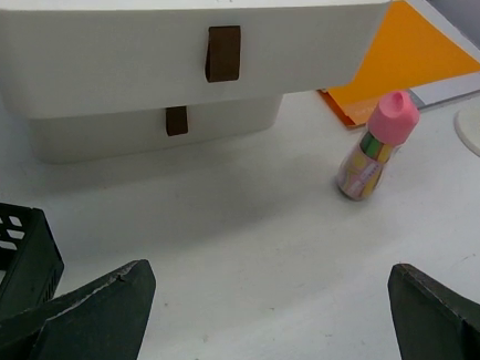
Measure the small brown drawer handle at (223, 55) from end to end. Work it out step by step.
Actual size ≈ 3.4 cm
Endpoints: (223, 27), (223, 81)
Apparent size = 81 − 27 = 54 px
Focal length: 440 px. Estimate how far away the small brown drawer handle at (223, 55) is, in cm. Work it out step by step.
Depth = focal length × actual size / apparent size = 440 × 3.4 / 54 = 27.7 cm
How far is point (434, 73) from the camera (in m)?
0.661
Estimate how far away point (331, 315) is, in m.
0.411
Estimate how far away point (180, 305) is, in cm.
38.3
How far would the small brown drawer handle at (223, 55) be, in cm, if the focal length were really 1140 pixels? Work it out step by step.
Depth = focal length × actual size / apparent size = 1140 × 3.4 / 54 = 71.8 cm
